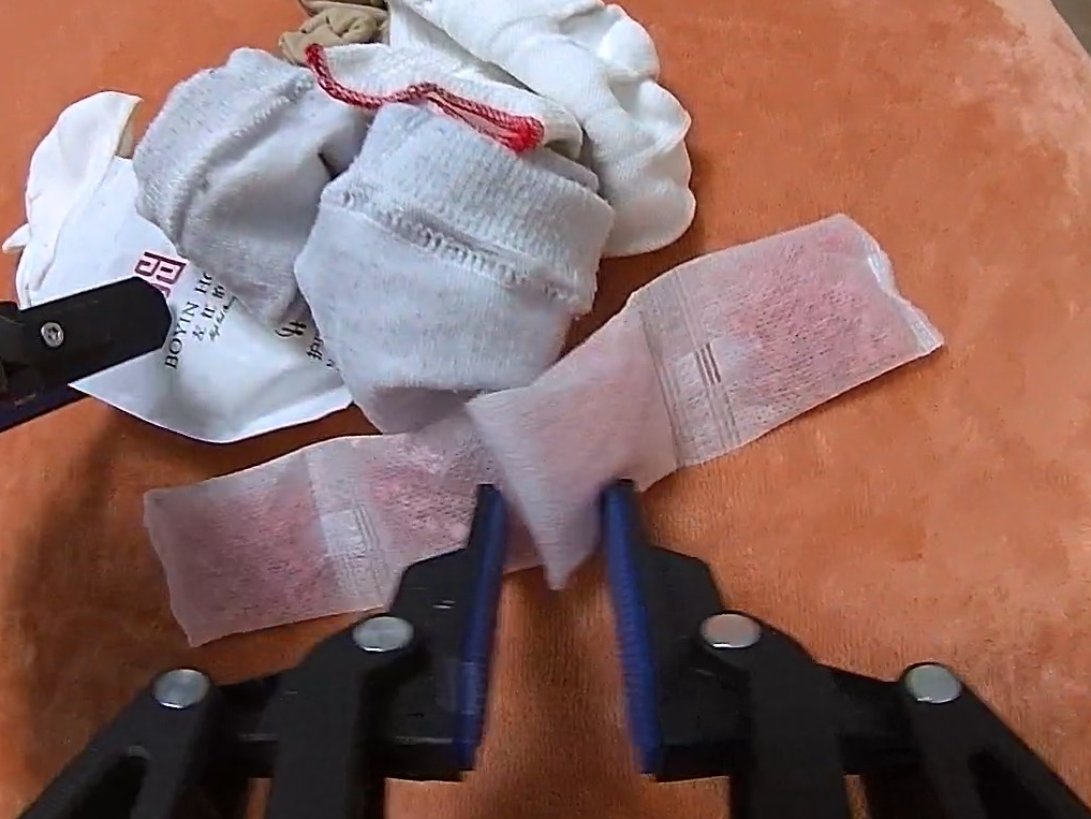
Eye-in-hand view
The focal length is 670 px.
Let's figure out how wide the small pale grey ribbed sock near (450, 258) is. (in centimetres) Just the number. 5.3
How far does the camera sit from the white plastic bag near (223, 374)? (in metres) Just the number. 0.143
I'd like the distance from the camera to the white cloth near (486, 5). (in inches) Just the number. 5.5
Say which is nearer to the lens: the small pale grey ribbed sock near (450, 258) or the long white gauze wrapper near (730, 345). small pale grey ribbed sock
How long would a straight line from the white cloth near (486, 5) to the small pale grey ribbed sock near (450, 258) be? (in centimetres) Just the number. 6.8
